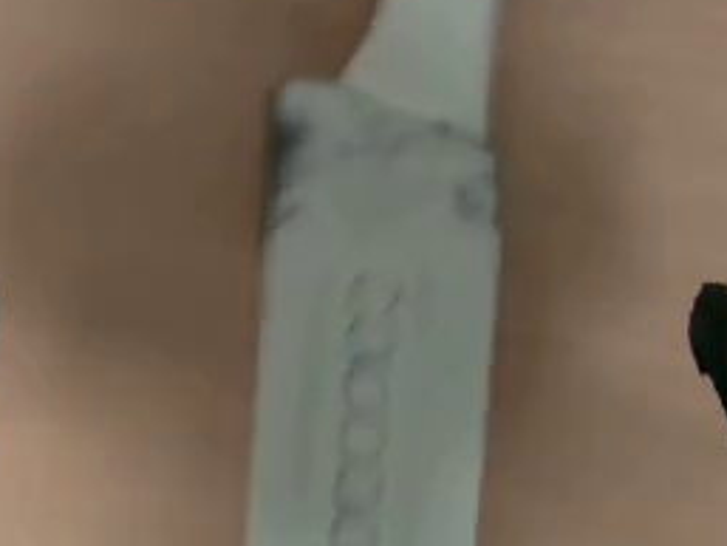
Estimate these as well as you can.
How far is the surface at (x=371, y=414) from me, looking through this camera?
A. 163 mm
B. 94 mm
A

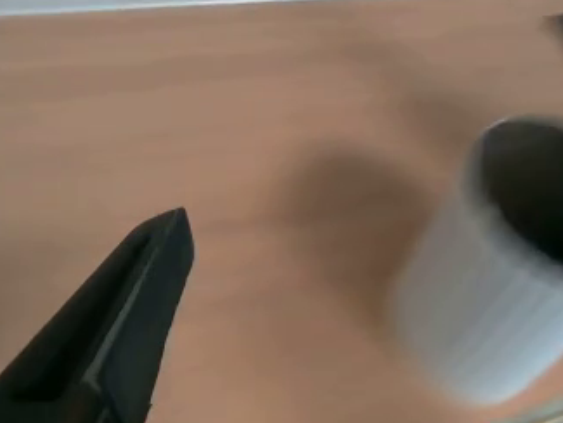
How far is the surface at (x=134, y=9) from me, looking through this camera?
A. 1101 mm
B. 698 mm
B

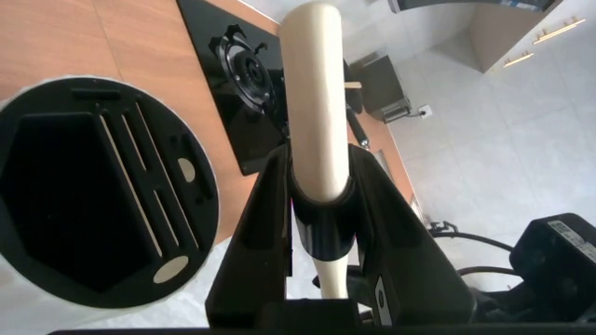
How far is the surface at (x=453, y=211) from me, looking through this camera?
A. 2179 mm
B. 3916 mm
A

